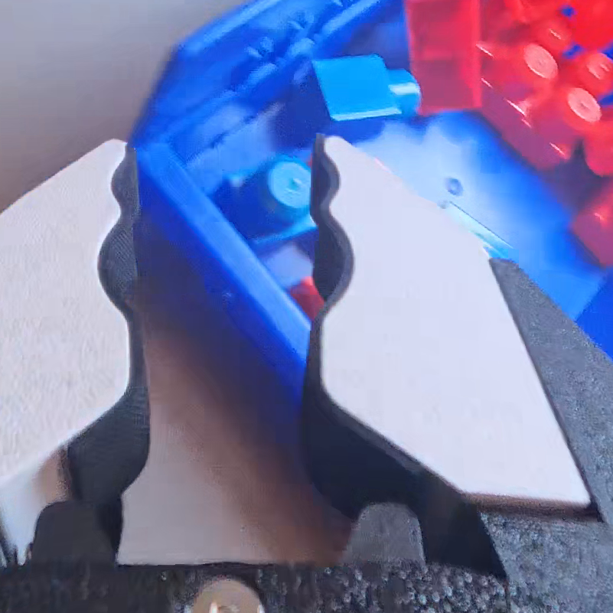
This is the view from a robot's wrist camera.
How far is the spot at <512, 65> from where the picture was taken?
31.9cm
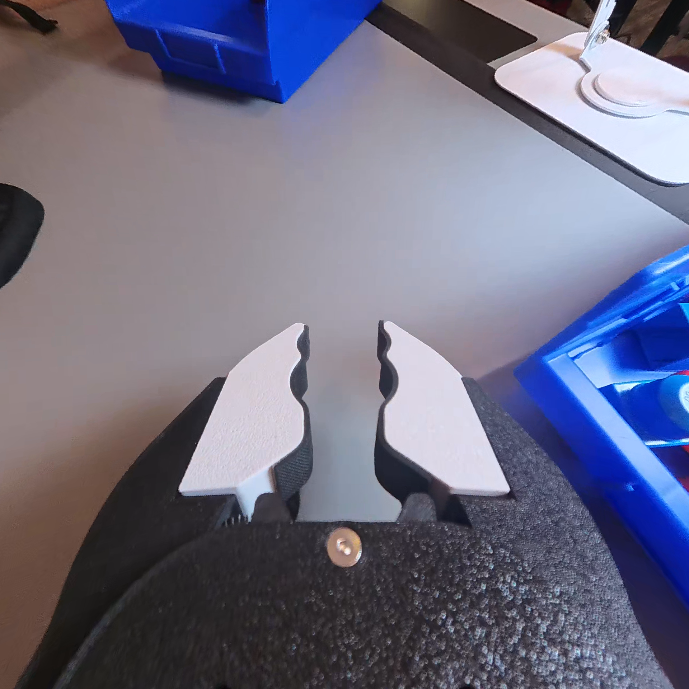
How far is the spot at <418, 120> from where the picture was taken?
30.1cm
